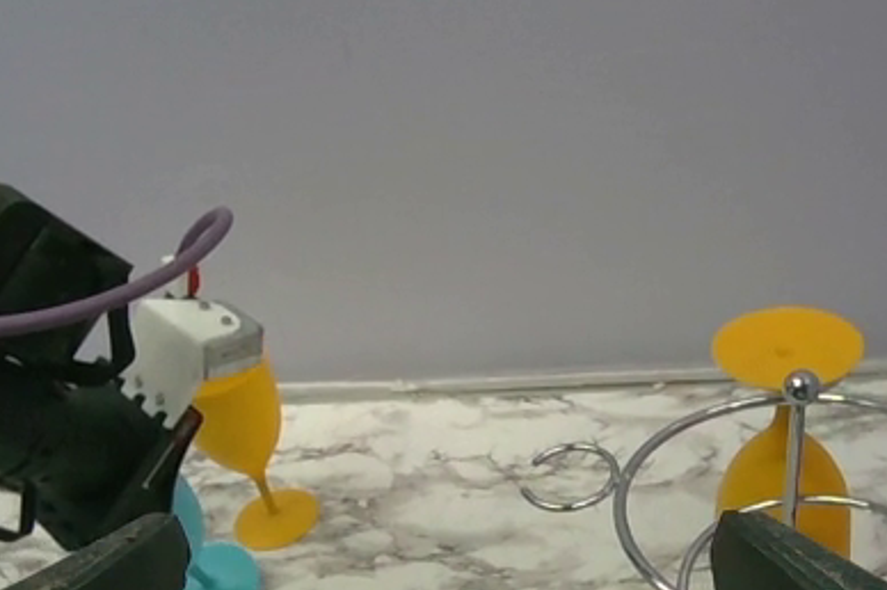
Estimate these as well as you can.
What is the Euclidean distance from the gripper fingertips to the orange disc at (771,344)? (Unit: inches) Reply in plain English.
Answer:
Distance from the fingertips to the orange disc at (771,344): 14.2 inches.
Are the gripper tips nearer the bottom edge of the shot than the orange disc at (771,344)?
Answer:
Yes.
